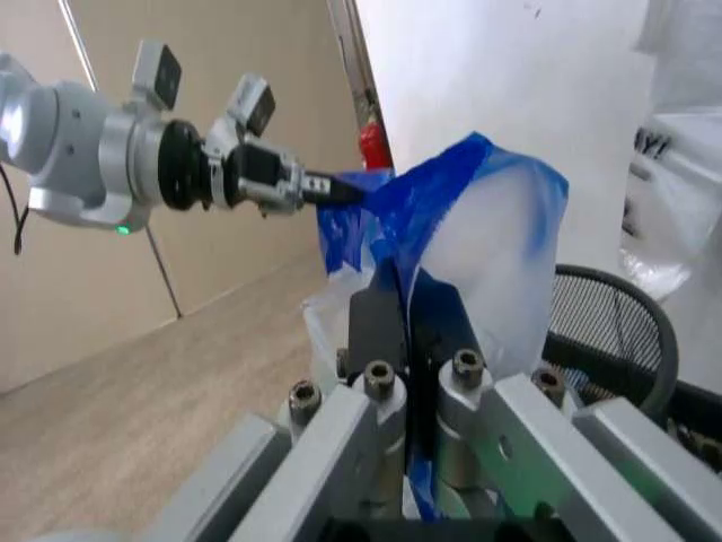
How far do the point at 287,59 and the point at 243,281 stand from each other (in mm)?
1048

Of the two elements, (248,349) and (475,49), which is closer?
(475,49)

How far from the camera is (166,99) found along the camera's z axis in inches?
14.70

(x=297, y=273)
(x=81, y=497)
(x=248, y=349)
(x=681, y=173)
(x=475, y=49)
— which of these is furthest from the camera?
(x=297, y=273)

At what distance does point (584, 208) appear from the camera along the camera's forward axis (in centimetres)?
50.4

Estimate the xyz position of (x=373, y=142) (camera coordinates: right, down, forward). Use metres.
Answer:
(0.051, -0.287, 1.061)

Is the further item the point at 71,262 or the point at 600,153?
the point at 71,262

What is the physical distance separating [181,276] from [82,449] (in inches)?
43.71

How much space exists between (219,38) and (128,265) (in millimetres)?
1117

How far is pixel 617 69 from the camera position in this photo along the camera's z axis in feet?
1.347

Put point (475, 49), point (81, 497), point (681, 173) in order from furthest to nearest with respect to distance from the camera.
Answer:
point (81, 497) → point (475, 49) → point (681, 173)

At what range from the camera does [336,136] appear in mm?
2325

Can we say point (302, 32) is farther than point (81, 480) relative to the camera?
Yes

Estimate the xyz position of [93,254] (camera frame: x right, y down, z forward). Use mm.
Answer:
(-1516, -87, 2086)

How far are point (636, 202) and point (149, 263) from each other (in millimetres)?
2334

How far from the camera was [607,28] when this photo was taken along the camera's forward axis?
408 millimetres

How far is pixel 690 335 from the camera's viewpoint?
44.5cm

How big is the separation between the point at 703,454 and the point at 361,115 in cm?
216.0

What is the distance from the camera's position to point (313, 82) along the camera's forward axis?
223.5cm

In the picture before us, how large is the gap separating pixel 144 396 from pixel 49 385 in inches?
46.08

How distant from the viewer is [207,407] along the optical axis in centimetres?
110.3

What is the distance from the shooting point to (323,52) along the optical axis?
7.303ft

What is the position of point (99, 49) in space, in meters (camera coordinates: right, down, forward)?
(-1.341, -0.884, 1.891)
